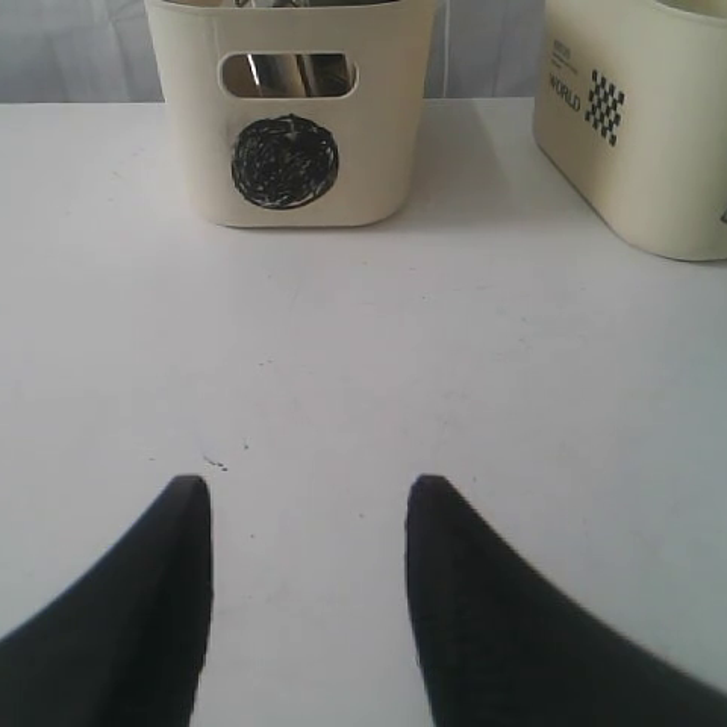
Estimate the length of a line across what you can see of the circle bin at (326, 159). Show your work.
Physical size ≈ 15.5 cm
Edge pixels: (168, 113), (420, 113)
Apparent size = 420 − 168 = 252 px
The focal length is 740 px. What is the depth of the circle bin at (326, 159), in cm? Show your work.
Distance = focal length × physical size / apparent size = 740 × 15.5 / 252 = 45.5 cm
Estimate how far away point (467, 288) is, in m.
0.442
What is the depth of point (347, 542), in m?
0.297
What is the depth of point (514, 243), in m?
0.483
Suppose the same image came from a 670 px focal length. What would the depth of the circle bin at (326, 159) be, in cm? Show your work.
Distance = focal length × physical size / apparent size = 670 × 15.5 / 252 = 41.2 cm
